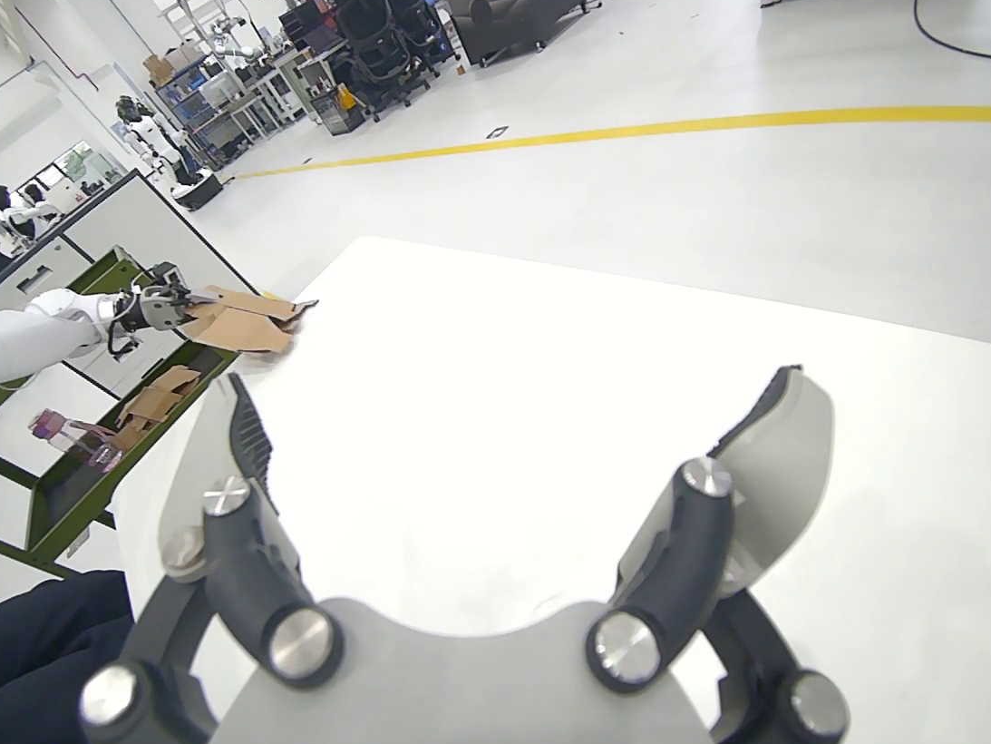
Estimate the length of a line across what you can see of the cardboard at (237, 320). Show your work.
Physical size: about 16.3 cm
Endpoints: (189, 313), (290, 329)
Size in pixels = sqrt((290 - 189)^2 + (329 - 313)^2) = 102 px
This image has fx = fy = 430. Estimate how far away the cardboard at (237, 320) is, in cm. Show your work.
Depth = focal length * physical size / size in pixels = 430 * 16.3 / 102 = 68.7 cm
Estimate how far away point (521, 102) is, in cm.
282.9
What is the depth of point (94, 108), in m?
4.578
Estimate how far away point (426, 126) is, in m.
3.336
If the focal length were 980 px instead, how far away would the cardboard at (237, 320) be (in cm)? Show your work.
Depth = focal length * physical size / size in pixels = 980 * 16.3 / 102 = 156.6 cm
